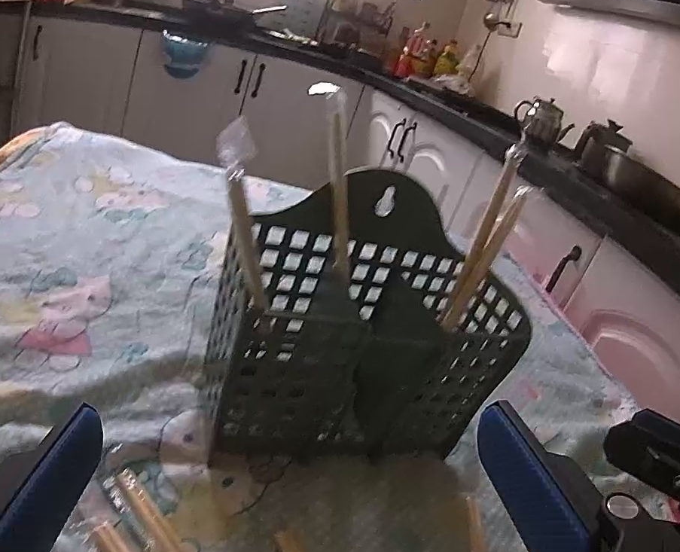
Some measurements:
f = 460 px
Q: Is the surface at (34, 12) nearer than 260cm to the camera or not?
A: yes
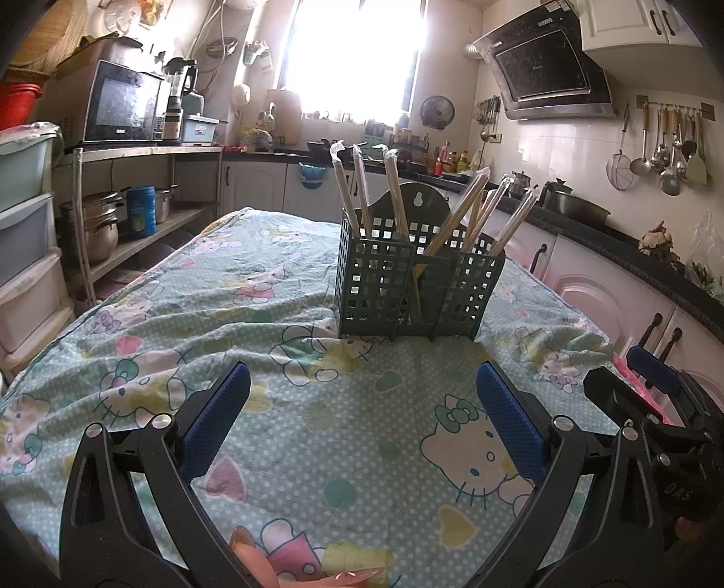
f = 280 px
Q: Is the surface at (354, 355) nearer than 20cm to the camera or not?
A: no
